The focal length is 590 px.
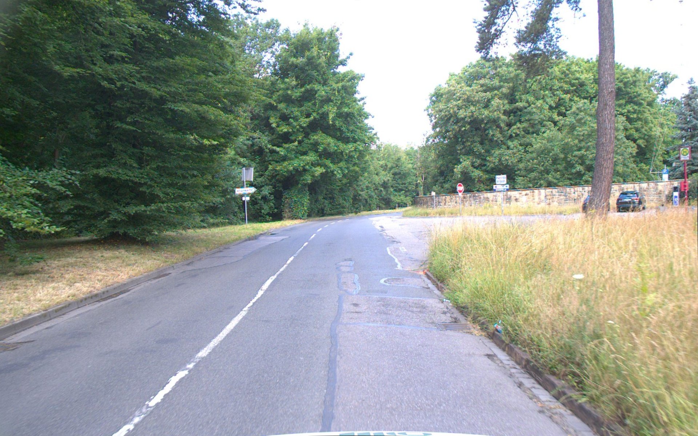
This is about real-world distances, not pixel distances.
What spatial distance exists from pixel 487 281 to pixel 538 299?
181cm

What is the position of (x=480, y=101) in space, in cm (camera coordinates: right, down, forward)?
(1597, -1362, 7440)

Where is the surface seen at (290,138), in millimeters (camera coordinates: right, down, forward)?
(-6183, -6992, 56410)

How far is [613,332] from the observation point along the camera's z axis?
457 centimetres

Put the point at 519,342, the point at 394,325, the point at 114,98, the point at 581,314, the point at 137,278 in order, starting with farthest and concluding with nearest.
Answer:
the point at 114,98 → the point at 137,278 → the point at 394,325 → the point at 519,342 → the point at 581,314

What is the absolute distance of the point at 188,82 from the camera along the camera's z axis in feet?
61.9

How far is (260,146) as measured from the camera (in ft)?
186

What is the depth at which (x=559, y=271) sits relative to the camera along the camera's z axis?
7.11 m

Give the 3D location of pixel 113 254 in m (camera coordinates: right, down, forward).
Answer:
(-6.77, 1.07, 16.45)

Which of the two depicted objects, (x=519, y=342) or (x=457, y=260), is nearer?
(x=519, y=342)

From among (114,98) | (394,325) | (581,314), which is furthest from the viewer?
(114,98)

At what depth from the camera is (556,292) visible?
6.25m

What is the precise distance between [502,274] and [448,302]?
6.20 feet

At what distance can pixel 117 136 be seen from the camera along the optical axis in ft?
65.6

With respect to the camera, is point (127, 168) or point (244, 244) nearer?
point (127, 168)

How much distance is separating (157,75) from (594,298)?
625 inches

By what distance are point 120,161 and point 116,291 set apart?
23.3 feet

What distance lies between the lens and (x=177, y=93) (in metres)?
18.4

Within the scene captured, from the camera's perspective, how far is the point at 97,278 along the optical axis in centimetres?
1258

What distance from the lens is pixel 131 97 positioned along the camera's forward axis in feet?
63.5

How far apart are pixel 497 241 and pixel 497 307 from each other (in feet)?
12.3

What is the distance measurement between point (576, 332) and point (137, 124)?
19388 mm

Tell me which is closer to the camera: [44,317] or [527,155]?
[44,317]
